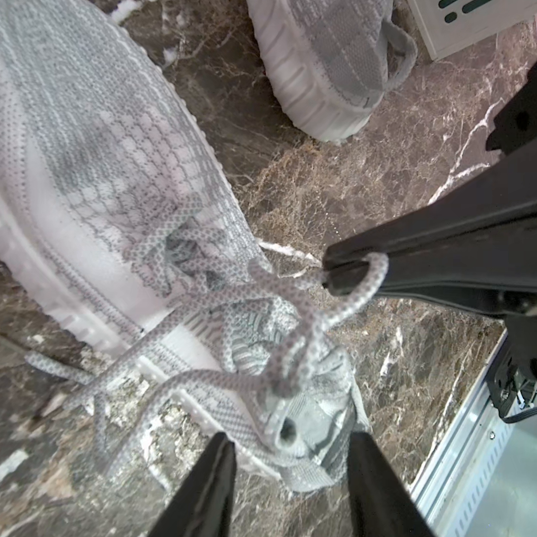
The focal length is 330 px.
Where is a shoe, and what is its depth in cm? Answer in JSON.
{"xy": [321, 11], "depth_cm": 15.8}
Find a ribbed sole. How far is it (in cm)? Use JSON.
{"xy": [318, 110], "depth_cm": 19.3}
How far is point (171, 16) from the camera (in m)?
0.169
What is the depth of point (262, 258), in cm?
16.6
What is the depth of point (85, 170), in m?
0.127
